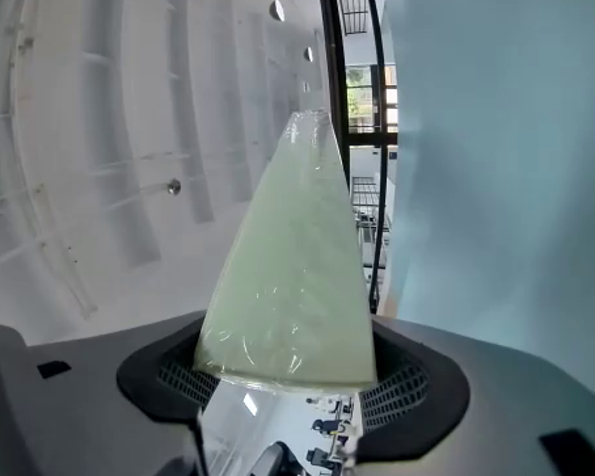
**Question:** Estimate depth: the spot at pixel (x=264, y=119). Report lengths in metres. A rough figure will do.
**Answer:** 4.3 m

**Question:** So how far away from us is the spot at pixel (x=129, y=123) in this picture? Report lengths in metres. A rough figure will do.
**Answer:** 1.7 m

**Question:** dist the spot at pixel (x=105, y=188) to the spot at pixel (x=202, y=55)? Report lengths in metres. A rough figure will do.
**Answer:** 2.8 m

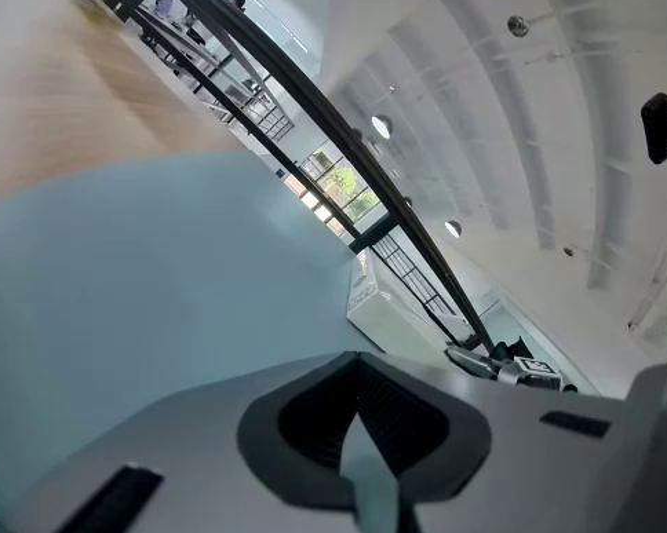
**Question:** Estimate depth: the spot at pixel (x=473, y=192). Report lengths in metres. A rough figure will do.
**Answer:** 3.9 m

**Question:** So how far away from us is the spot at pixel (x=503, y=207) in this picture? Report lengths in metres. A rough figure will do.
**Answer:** 3.4 m

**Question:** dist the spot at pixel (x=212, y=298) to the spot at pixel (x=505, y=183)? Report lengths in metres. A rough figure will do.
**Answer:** 4.6 m

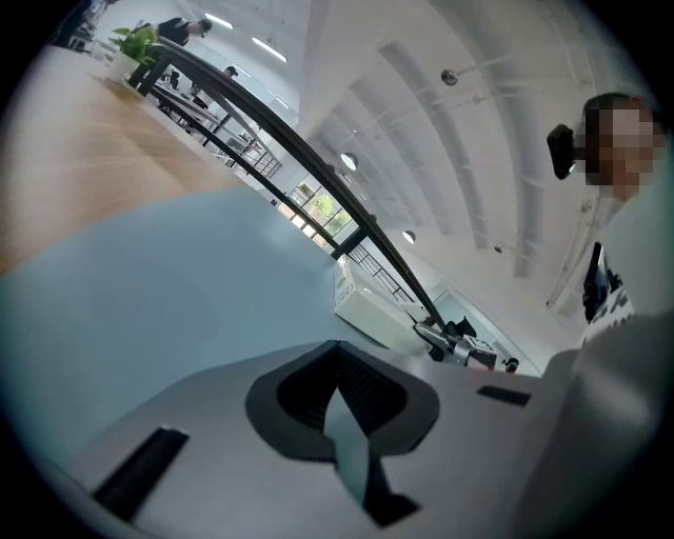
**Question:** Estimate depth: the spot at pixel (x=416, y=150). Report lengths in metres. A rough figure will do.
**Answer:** 2.9 m

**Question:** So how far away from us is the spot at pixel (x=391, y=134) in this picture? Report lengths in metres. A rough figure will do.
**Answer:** 2.9 m

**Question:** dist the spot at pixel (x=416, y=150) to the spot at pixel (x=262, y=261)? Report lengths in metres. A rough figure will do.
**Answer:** 4.2 m

